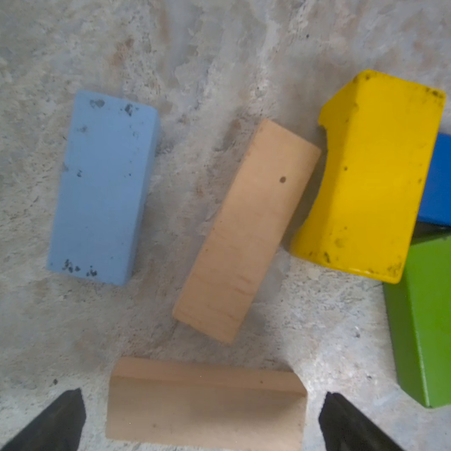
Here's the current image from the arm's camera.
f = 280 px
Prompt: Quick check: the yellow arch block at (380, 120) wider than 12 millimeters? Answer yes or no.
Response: yes

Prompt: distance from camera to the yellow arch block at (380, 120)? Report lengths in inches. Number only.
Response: 3.5

